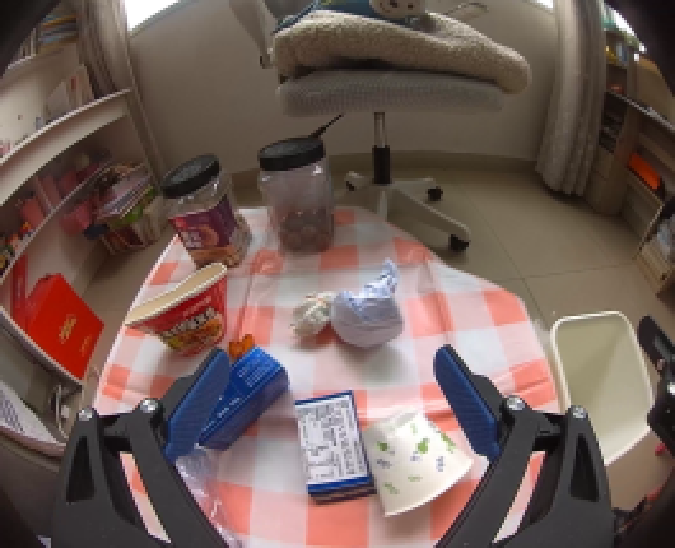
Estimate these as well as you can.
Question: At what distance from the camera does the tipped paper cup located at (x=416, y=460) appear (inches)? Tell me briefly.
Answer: Maybe 6.0 inches.

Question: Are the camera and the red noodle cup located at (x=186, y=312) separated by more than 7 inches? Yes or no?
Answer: yes

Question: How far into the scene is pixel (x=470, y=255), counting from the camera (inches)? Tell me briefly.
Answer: Approximately 28.4 inches.

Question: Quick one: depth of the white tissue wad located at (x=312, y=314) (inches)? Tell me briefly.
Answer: It's about 11.1 inches away.

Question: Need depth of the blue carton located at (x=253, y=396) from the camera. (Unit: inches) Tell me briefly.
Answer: Roughly 7.9 inches from the viewpoint.

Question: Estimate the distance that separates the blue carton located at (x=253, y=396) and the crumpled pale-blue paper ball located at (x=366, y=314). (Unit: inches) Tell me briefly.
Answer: About 5.0 inches, straight-line.

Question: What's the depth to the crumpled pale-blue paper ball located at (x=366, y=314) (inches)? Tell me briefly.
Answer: Roughly 9.5 inches.

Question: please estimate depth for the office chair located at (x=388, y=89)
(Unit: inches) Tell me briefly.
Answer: It's roughly 12.5 inches from the lens.

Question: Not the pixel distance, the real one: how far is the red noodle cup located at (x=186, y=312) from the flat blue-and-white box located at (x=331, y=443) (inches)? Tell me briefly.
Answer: About 7.9 inches apart.

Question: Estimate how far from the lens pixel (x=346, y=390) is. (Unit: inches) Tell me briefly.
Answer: Roughly 9.9 inches.

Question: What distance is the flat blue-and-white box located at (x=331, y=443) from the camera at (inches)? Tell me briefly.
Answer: Roughly 7.8 inches from the viewpoint.

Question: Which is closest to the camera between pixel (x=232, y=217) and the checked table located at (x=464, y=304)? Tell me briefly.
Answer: The checked table located at (x=464, y=304).

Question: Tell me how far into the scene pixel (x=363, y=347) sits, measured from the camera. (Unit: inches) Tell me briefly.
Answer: The camera is 11.2 inches from pixel (x=363, y=347).

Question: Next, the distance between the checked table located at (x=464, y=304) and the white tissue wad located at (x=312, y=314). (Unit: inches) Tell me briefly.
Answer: Approximately 7.4 inches.

